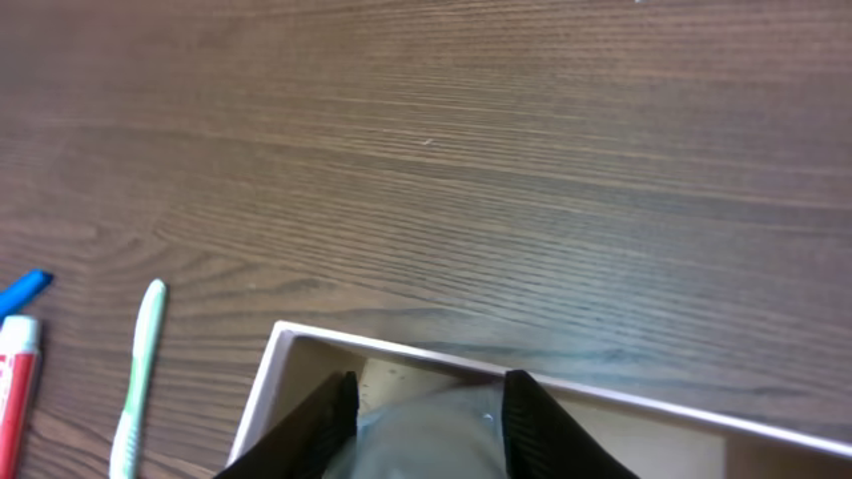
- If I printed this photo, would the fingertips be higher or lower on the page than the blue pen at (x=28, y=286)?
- The fingertips are lower in the photo.
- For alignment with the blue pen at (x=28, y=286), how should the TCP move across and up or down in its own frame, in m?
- To line the gripper up with the blue pen at (x=28, y=286) in its own frame, it should move 0.276 metres to the left and 0.084 metres down.
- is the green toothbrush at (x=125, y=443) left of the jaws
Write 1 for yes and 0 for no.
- 1
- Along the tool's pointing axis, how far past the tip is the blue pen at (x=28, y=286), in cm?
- 18.3 centimetres ahead.
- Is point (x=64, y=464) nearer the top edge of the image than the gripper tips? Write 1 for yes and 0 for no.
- 0.
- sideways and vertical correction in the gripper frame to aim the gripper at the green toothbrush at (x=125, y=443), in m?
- It's 0.170 metres to the left and 0.137 metres down.
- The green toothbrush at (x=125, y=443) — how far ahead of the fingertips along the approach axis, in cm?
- Roughly 10.0 centimetres ahead of the tips.
